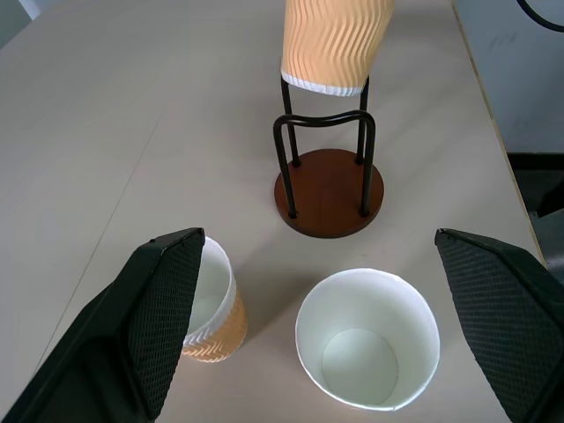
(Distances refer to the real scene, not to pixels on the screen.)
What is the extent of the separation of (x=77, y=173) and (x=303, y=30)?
13.25 inches

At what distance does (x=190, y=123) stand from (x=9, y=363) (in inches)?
11.92

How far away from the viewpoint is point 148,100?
47.7 cm

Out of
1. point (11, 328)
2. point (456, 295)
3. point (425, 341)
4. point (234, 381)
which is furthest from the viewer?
point (11, 328)

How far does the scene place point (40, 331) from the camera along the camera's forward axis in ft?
0.996

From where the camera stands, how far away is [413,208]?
323 mm

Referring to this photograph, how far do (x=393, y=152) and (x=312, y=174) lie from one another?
0.090 meters

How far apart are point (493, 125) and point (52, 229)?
484 millimetres

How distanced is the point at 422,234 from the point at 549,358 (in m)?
0.256

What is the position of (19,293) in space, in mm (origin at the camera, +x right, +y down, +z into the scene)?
(-251, 77, 328)

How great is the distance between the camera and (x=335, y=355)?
0.839 feet

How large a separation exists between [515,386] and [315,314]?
5.96 inches

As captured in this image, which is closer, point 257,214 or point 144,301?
point 144,301

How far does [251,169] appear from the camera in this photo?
1.228ft

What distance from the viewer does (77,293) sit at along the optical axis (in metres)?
0.320

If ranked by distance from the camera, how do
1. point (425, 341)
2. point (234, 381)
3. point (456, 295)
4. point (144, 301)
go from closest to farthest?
1. point (144, 301)
2. point (456, 295)
3. point (425, 341)
4. point (234, 381)

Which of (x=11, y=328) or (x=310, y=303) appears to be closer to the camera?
(x=310, y=303)

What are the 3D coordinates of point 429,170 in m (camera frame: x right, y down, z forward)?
(0.146, -0.043, 0.345)

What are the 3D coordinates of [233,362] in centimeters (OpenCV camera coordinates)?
(-3.7, 11.4, 26.5)

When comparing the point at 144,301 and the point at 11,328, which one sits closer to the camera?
the point at 144,301

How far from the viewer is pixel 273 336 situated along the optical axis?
0.896 ft

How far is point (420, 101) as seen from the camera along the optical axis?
40.3cm

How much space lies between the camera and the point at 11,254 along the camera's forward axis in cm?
35.5
